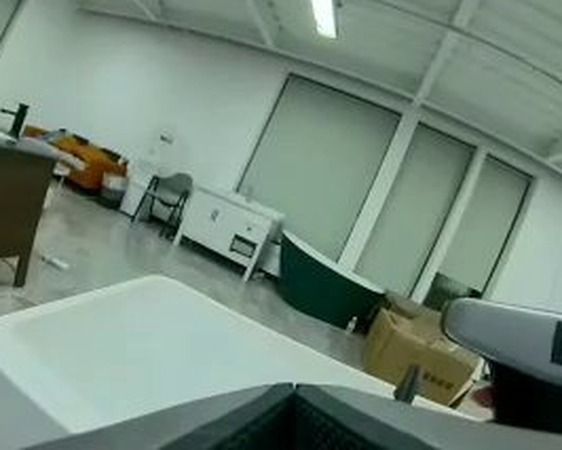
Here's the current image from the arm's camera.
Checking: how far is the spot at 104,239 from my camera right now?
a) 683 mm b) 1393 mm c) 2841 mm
c
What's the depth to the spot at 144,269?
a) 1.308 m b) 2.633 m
b
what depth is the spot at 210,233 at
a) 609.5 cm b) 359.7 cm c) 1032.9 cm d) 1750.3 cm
b
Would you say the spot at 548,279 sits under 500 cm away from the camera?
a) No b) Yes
b
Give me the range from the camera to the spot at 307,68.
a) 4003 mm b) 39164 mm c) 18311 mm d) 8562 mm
a
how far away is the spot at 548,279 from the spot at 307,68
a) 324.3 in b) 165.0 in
b
